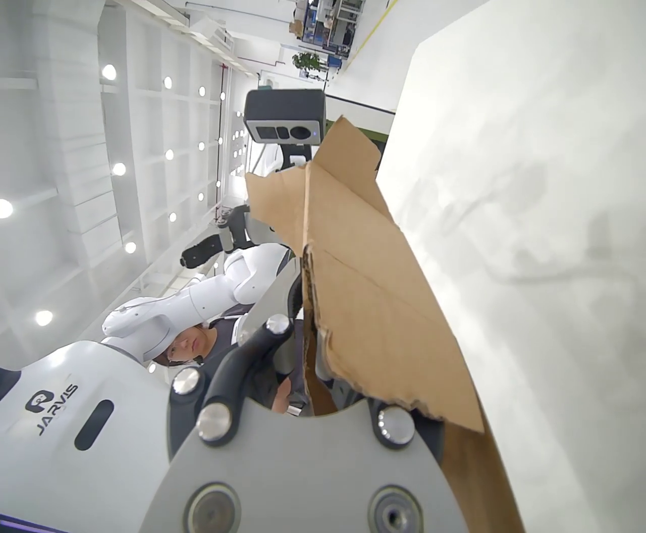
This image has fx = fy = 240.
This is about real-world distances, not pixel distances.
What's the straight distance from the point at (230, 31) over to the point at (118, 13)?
7.0 feet
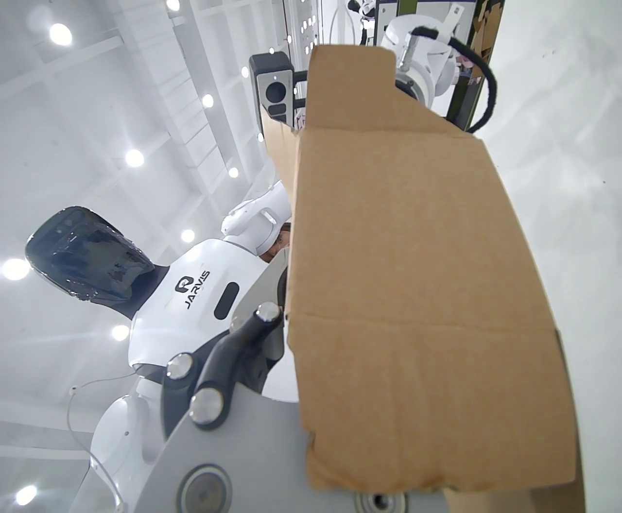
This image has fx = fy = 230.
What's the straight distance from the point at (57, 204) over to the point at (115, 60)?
8.0 feet
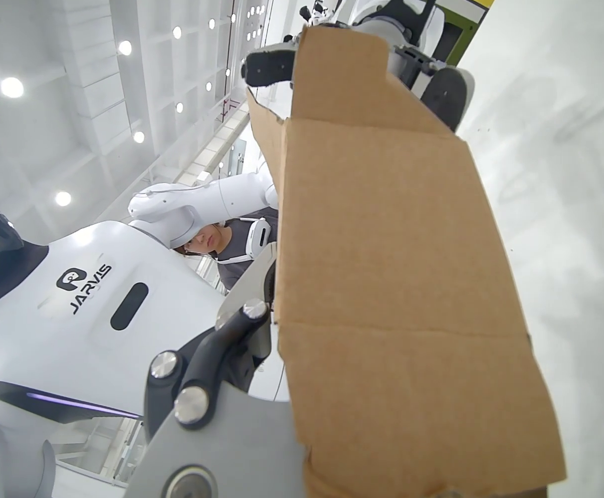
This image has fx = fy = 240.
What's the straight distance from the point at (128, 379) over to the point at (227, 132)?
23.5 feet
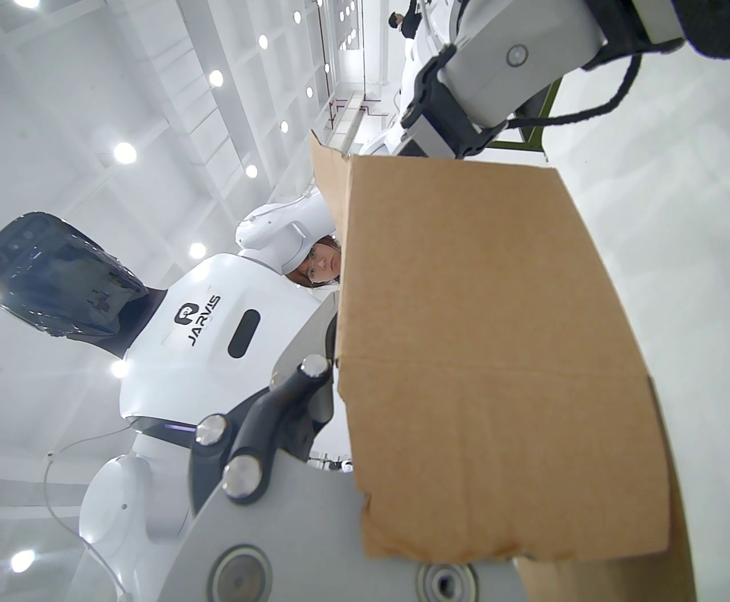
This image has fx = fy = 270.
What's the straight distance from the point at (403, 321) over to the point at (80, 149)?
15.8 feet
